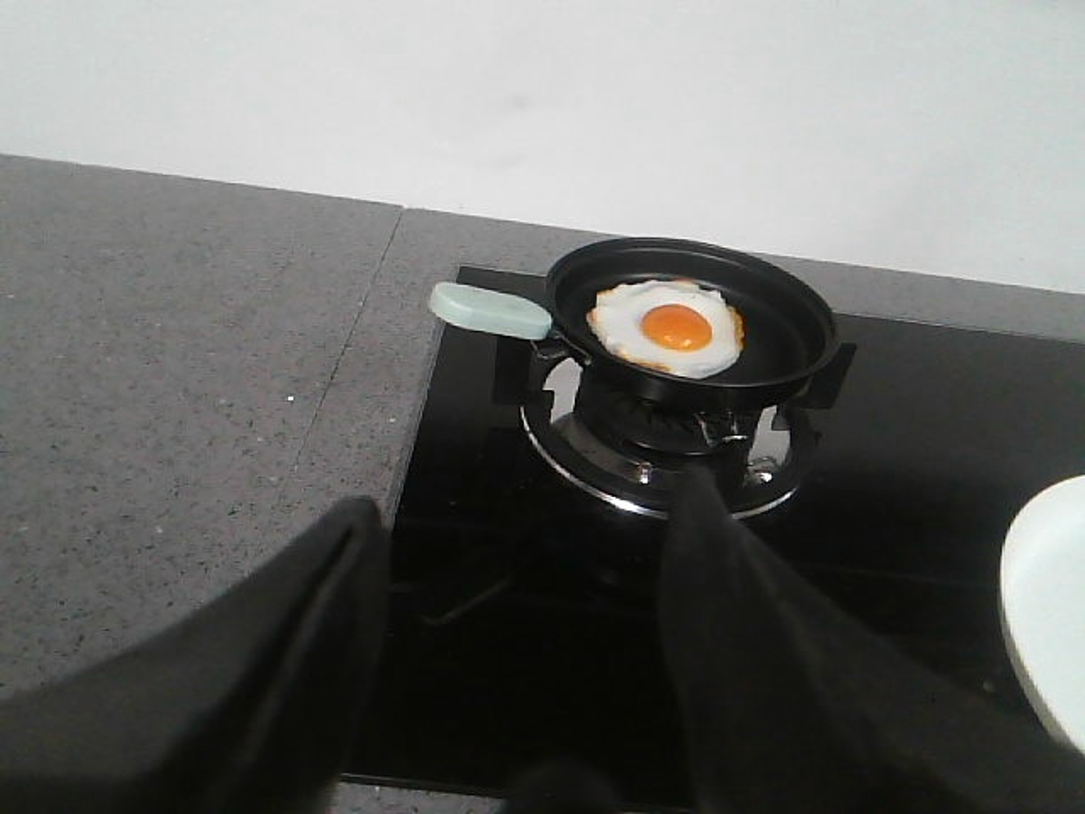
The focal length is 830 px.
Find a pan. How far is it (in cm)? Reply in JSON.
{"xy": [799, 329], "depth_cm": 48.6}
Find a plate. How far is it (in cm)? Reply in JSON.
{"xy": [1046, 619], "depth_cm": 36.3}
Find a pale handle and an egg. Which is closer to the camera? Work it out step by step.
Pale handle: pixel (489, 309), depth ≈ 38.8 cm
Egg: pixel (667, 326), depth ≈ 46.6 cm
Depths: 38.8 < 46.6
Closer to the camera: pale handle
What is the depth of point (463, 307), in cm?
38.1
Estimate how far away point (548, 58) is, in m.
0.653
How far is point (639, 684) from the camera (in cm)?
36.4
